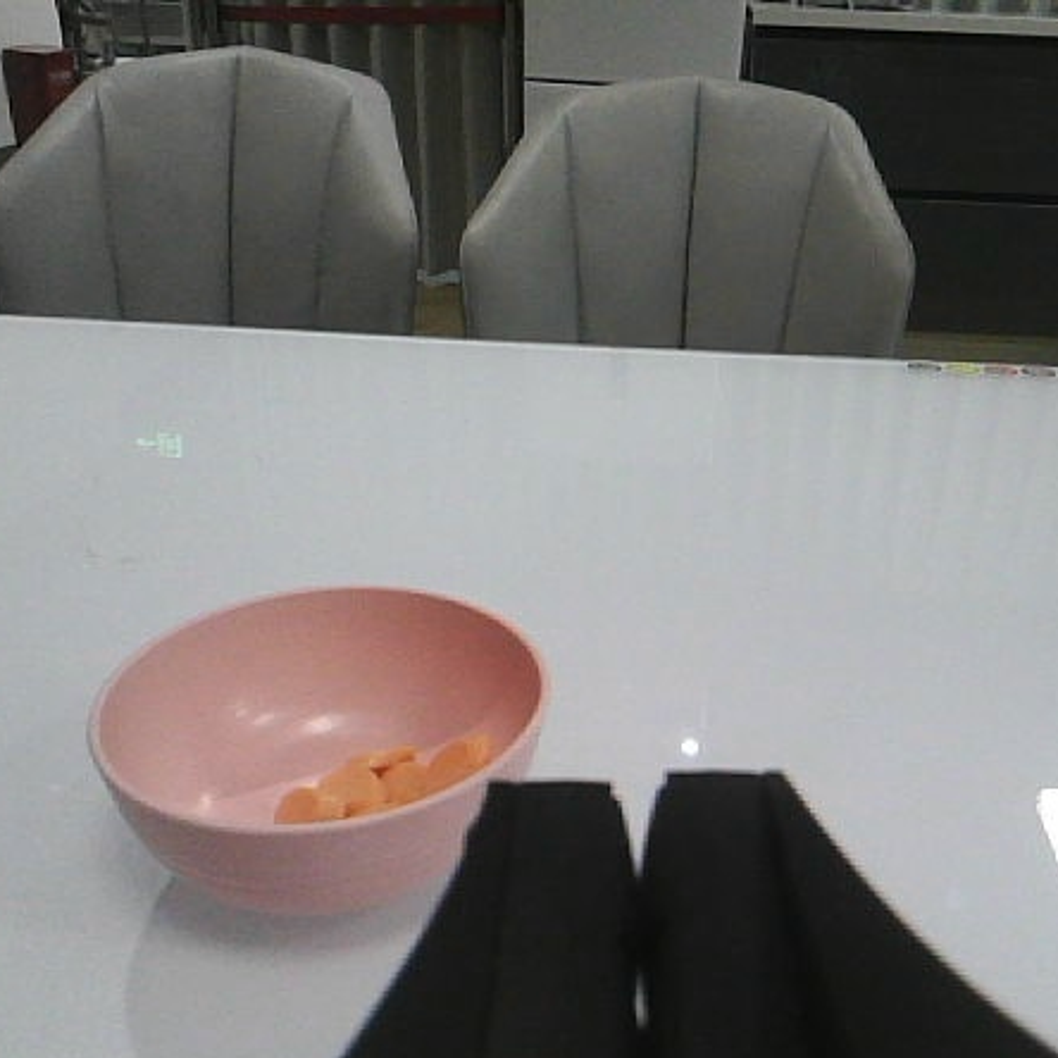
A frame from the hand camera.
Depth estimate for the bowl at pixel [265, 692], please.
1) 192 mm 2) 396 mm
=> 2)
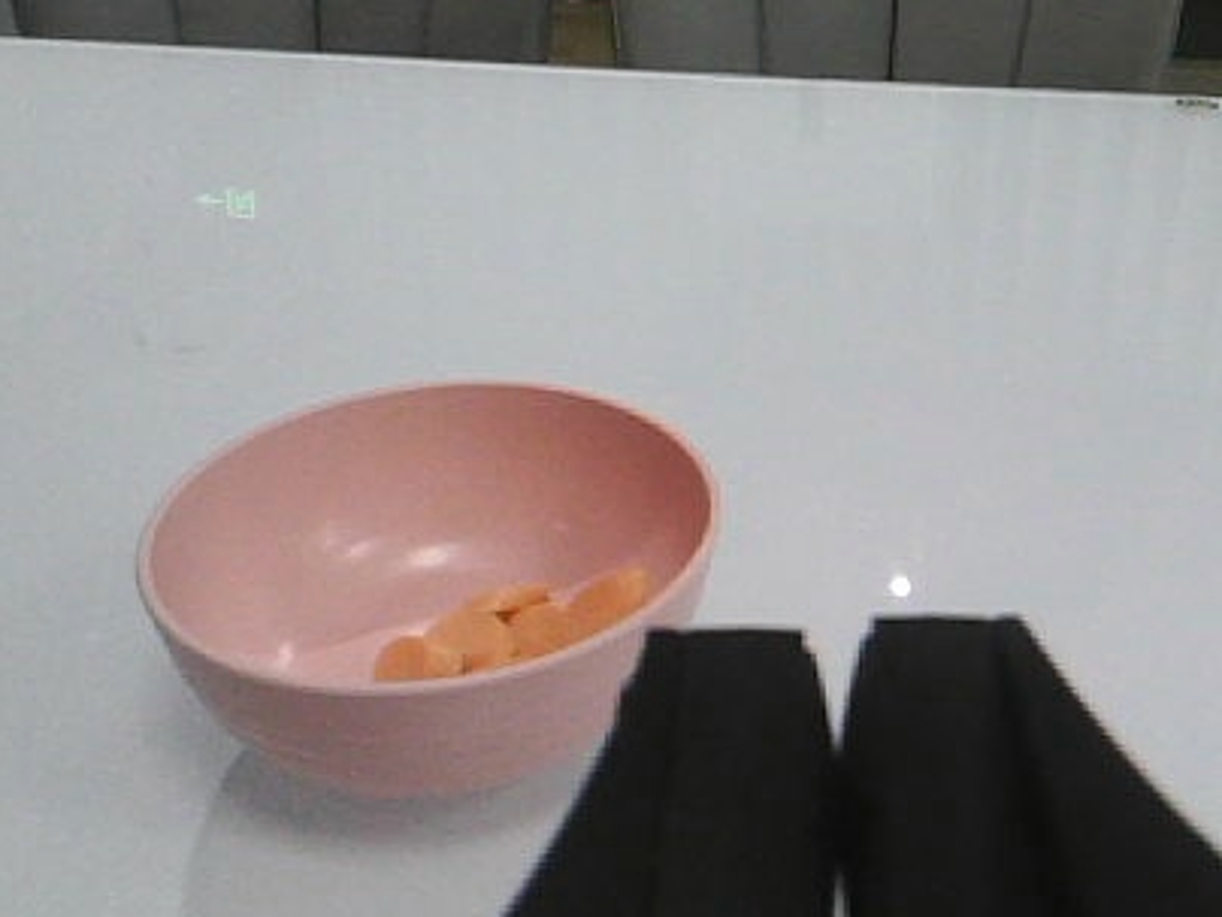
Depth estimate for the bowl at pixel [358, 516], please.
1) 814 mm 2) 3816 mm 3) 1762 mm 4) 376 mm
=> 4)
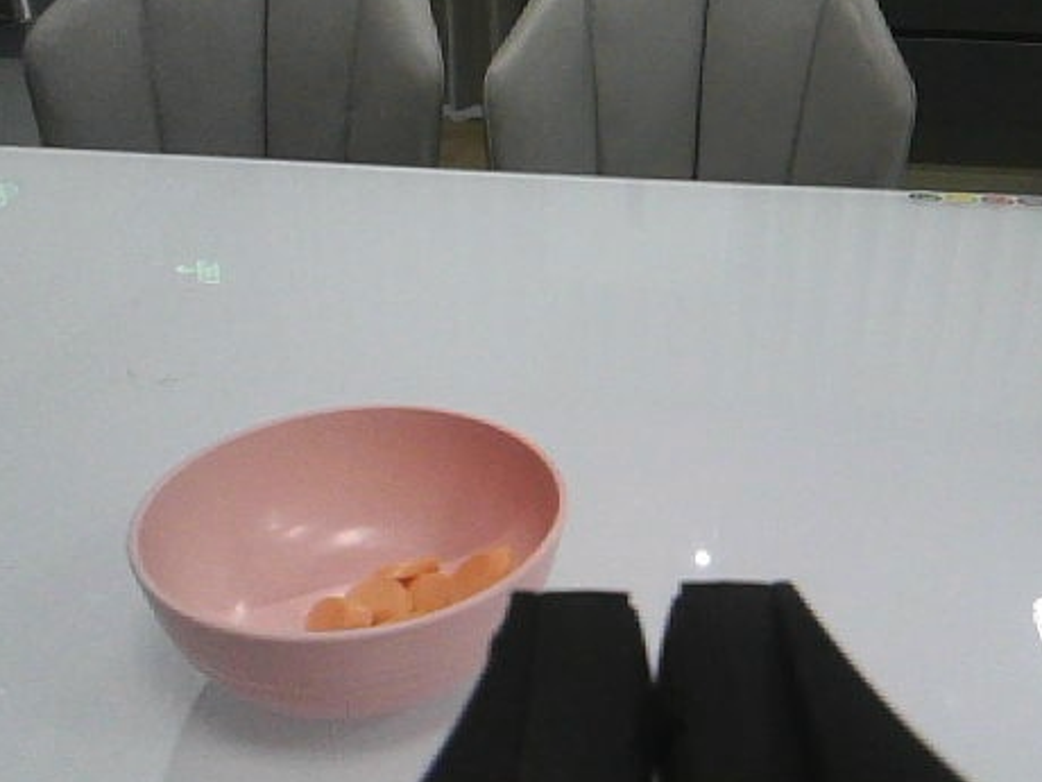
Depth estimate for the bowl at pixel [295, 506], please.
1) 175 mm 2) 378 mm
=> 2)
